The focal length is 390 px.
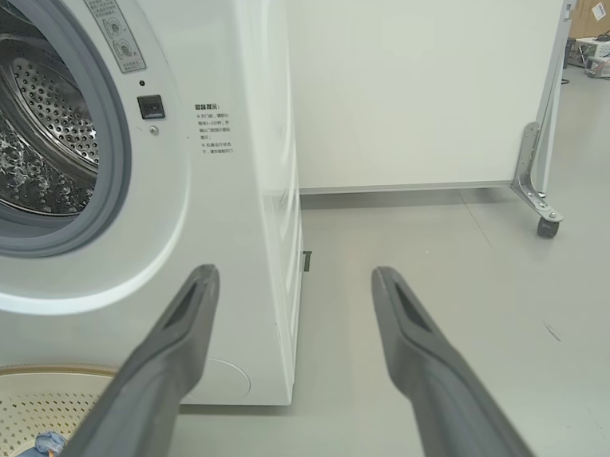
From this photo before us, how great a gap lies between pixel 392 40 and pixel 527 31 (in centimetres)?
27.6

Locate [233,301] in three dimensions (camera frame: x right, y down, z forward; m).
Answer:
(-0.081, 0.083, 0.439)

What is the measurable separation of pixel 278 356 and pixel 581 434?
41.5 cm

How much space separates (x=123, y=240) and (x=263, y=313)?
0.175 m

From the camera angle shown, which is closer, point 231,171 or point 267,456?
point 231,171

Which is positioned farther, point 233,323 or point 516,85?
point 516,85

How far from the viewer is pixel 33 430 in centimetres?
51.8

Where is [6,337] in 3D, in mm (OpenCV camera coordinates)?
(-392, 144, 483)

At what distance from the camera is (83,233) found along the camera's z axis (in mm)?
409

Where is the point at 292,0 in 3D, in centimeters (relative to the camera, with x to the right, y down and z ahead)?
(-2.7, -46.6, 81.4)

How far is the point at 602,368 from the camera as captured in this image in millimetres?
614

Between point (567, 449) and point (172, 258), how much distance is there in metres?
0.547

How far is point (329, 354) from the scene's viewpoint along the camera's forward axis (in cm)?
66.1

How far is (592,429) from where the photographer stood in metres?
0.529

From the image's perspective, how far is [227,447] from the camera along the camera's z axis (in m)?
0.526

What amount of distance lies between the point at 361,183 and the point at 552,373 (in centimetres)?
58.3

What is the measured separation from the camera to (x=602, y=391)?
1.896 feet

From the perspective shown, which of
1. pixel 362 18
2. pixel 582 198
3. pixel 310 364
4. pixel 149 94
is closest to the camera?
pixel 149 94

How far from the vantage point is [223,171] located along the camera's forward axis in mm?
355

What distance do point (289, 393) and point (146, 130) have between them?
39.0cm

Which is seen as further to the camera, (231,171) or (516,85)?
(516,85)

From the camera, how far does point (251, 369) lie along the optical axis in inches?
19.78

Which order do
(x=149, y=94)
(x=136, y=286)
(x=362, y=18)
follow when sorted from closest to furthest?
1. (x=149, y=94)
2. (x=136, y=286)
3. (x=362, y=18)
